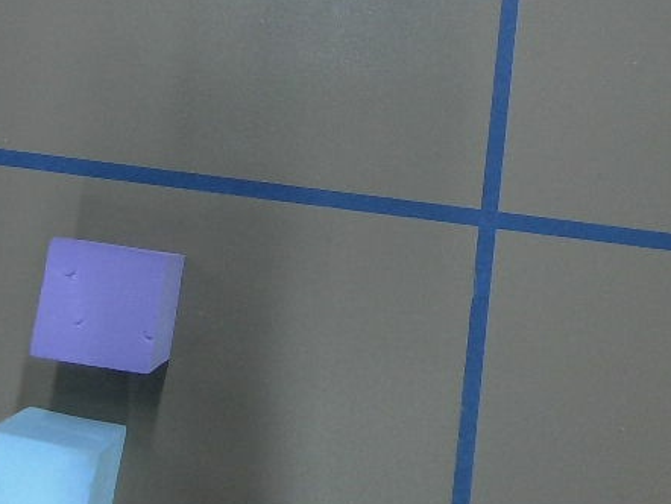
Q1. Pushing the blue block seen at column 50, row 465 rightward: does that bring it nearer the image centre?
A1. yes

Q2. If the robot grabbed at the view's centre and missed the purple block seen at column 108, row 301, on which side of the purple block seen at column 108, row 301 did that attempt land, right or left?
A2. right

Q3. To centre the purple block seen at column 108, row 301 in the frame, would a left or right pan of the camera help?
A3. left

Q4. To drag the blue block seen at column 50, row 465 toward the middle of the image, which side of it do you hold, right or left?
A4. right

